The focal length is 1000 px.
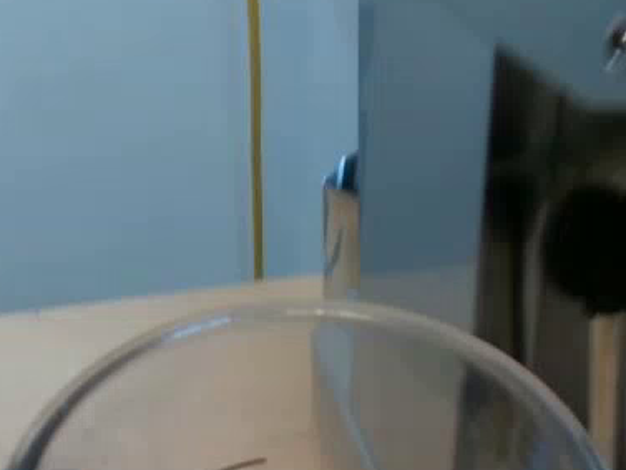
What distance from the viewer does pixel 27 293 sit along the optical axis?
3.251ft

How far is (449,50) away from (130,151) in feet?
2.388

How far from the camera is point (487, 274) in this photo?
257 millimetres

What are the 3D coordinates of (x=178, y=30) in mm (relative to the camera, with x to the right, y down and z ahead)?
(-123, -185, 933)

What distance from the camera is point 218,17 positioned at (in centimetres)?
93.8

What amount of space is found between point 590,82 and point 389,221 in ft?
0.443

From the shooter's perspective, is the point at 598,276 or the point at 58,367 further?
the point at 58,367

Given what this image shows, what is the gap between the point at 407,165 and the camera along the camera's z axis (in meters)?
0.306

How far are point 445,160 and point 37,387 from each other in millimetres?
297

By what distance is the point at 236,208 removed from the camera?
1012mm

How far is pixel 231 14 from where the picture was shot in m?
0.941

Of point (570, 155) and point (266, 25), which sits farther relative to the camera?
point (266, 25)

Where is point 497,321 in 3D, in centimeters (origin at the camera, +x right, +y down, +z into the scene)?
(4.8, 2.2, 26.1)

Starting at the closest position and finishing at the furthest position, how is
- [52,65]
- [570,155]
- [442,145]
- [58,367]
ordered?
[570,155] < [442,145] < [58,367] < [52,65]

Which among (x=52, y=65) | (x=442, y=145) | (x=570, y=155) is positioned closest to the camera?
(x=570, y=155)

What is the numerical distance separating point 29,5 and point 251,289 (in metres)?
0.442

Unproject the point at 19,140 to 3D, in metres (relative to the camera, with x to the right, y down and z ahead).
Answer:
(-0.271, -0.087, 0.930)

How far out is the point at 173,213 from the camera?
0.996 meters

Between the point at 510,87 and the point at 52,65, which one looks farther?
the point at 52,65

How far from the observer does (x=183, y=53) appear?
94.1cm

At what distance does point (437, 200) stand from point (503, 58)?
0.056 meters

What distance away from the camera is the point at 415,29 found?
0.951 ft
